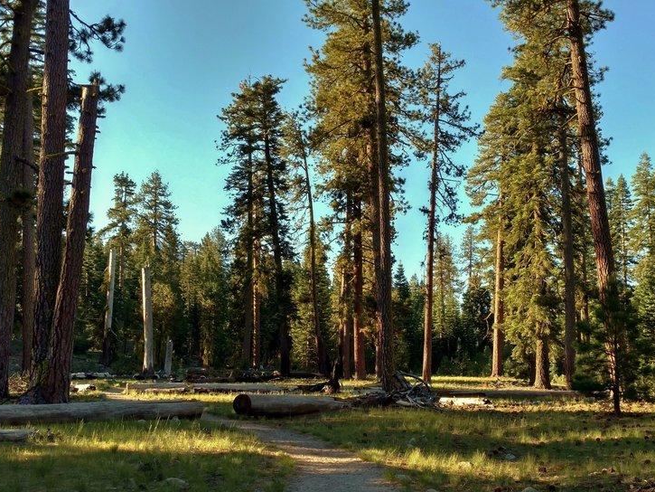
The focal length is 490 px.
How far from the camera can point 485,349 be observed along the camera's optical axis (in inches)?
2474

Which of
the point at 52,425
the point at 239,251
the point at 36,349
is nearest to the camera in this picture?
the point at 52,425

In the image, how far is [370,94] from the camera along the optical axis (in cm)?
1960

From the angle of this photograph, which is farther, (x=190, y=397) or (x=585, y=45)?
(x=585, y=45)

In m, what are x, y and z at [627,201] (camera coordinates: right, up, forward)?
(32.92, 4.91, 54.50)

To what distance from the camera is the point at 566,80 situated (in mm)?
16250

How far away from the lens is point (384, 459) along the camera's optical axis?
7.83 meters

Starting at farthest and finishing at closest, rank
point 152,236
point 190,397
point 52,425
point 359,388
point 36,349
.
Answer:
point 152,236 → point 359,388 → point 190,397 → point 36,349 → point 52,425

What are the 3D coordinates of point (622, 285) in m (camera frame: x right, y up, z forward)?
(7.23, -0.97, 12.19)

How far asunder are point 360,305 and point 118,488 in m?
19.6

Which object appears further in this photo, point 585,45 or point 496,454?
point 585,45

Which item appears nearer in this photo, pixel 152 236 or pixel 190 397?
pixel 190 397

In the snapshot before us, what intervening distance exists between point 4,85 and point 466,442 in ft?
49.9

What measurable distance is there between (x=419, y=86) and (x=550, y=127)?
5.18 metres

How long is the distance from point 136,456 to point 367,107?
15.9 m

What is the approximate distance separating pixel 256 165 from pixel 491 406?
70.6 ft

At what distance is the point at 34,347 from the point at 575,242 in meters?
26.6

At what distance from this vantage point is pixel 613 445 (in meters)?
8.92

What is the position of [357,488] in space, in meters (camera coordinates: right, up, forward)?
(0.38, -3.09, 6.27)

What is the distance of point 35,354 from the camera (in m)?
10.6

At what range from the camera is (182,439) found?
25.6 ft

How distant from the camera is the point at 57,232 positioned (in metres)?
11.2

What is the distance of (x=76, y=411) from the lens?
30.9ft
